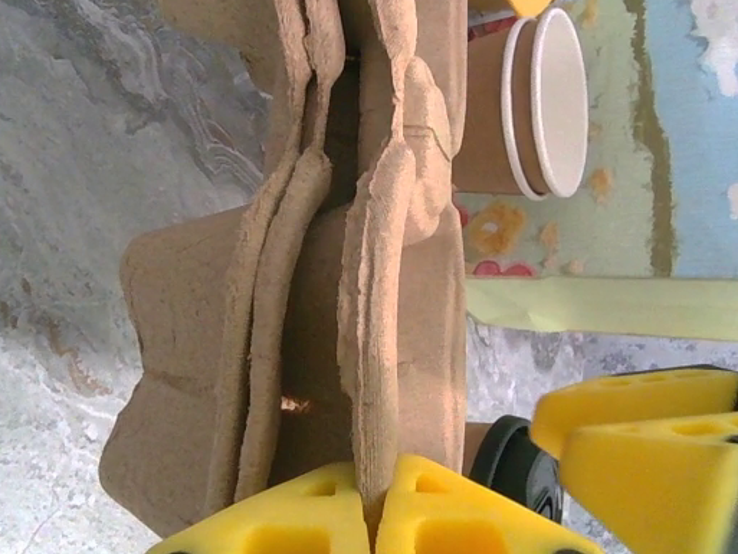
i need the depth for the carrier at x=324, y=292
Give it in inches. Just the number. 3.6
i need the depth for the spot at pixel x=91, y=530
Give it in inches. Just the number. 7.2
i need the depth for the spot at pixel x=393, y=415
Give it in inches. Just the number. 3.1
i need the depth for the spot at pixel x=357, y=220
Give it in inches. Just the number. 3.2
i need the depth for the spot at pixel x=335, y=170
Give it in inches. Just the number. 3.9
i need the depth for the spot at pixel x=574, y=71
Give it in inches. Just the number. 11.7
